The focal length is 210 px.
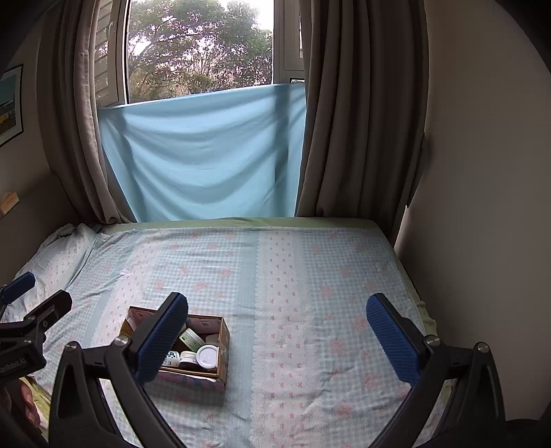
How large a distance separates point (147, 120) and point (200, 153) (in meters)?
0.331

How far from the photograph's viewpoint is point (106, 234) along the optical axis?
0.895 meters

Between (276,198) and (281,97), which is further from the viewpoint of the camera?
(276,198)

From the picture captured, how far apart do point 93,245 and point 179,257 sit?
0.537m

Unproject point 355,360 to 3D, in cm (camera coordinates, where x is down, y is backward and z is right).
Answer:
(34.3, -48.2, 23.0)

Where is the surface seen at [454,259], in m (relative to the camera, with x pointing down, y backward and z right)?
(0.090, -0.591, 0.699)

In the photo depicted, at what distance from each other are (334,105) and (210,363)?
3.029 ft

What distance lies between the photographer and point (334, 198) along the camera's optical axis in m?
0.920

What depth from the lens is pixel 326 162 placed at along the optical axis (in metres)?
0.831

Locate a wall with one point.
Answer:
[482,206]

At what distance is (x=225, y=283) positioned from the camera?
70.9cm

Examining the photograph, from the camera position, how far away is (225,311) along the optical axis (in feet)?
2.032

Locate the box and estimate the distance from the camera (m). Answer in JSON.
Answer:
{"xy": [224, 341], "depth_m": 0.491}

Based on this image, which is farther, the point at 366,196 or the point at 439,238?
the point at 366,196

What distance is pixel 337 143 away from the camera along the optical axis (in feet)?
2.466

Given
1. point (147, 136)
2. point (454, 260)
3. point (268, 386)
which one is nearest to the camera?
point (268, 386)

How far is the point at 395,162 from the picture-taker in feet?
2.561

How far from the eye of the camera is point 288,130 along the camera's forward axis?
86.0cm

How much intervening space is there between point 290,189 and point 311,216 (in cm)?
17.2
